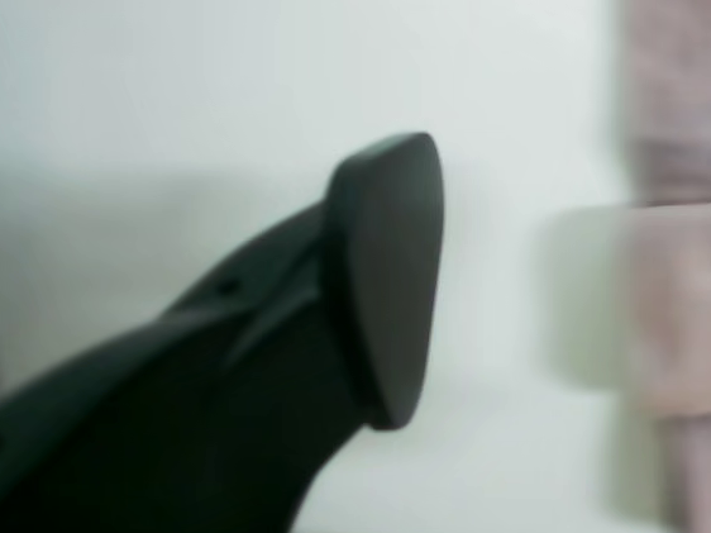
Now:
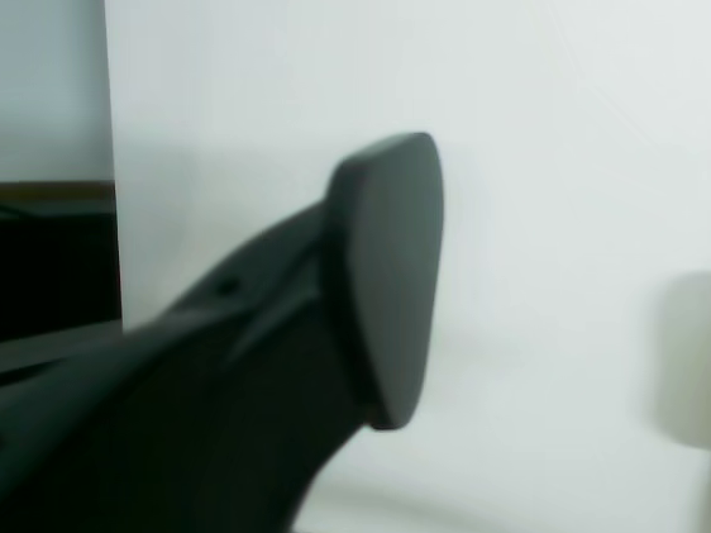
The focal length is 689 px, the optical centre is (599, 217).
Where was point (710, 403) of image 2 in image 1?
[598, 348]
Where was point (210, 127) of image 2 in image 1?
[60, 121]
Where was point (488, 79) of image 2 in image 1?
[338, 35]
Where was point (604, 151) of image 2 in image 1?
[463, 99]
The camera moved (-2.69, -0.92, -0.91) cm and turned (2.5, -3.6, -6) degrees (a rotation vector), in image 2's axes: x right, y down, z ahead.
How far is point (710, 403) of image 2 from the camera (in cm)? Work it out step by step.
Same point in image 1: (598, 348)
Lens distortion: small
Without the rotation = (598, 348) rotated by (-2.5, 3.6, 6) degrees = (626, 381)
Shift in x = 626 - 710 = -84 px
Pixels from centre = 626 - 599 = 27 px
Depth = (focal length × move right - pixels from centre × move ahead) / shift = (689 × (-2.69) - 27 × (-0.91)) / (-84) = (-1853.41 - (-24.57)) / (-84) = -1828.84 / (-84) = 21.8 cm
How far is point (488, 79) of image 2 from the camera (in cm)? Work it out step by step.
Same point in image 1: (338, 35)
Lens distortion: small
Without the rotation = (338, 35) rotated by (-2.5, 3.6, 6) degrees = (407, 47)
Shift in x = 407 - 488 = -81 px
Pixels from centre = 407 - 599 = -192 px
Depth = (focal length × move right - pixels from centre × move ahead) / shift = (689 × (-2.69) - (-192) × (-0.91)) / (-81) = (-1853.41 - 174.72) / (-81) = -2028.13 / (-81) = 25.0 cm
